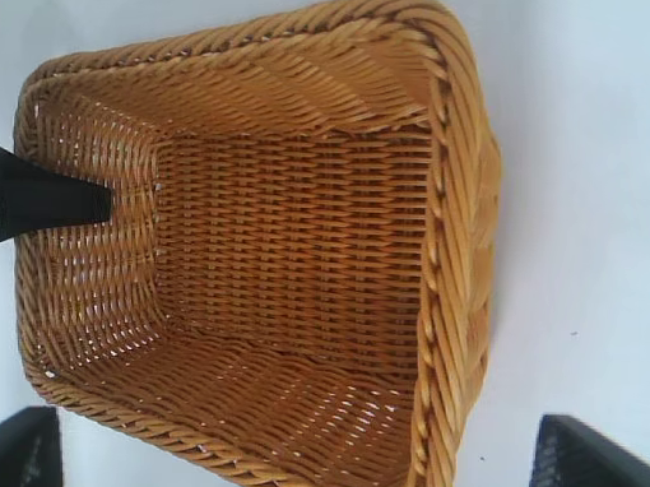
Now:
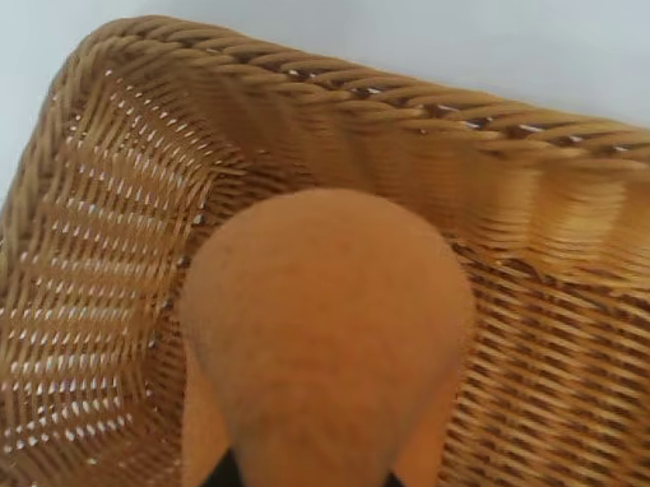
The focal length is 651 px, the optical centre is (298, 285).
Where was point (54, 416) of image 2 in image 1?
[101, 344]
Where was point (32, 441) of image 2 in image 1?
[88, 360]
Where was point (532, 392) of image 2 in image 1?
[369, 220]
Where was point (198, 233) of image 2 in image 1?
[158, 197]
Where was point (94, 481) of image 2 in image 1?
[125, 371]
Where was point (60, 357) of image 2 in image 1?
[95, 306]
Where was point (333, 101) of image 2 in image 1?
[140, 75]
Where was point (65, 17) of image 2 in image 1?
hidden
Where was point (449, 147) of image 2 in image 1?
[207, 76]
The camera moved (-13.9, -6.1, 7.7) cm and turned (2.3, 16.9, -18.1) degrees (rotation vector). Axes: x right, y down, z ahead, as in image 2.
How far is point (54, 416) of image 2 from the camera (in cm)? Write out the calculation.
Match in image 1: (101, 344)
Lens distortion: small
With the camera's turn undone = (101, 344) rotated by (-2.3, -16.9, 18.1) degrees = (-150, 274)
Parallax in x = -150 - 54 = -204 px
Pixels from centre = -150 - 298 = -448 px
Depth = (focal length * move right - pixels from centre * move ahead) / parallax = (651 * (-13.9) - (-448) * 7.7) / (-204) = (-9048.9 - (-3449.6)) / (-204) = -5599.3 / (-204) = 27.4 cm
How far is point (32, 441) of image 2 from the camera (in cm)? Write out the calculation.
Match in image 1: (88, 360)
Lens distortion: small
With the camera's turn undone = (88, 360) rotated by (-2.3, -16.9, 18.1) degrees = (-173, 286)
Parallax in x = -173 - 32 = -205 px
Pixels from centre = -173 - 298 = -471 px
Depth = (focal length * move right - pixels from centre * move ahead) / parallax = (651 * (-13.9) - (-471) * 7.7) / (-205) = (-9048.9 - (-3626.7)) / (-205) = -5422.2 / (-205) = 26.4 cm
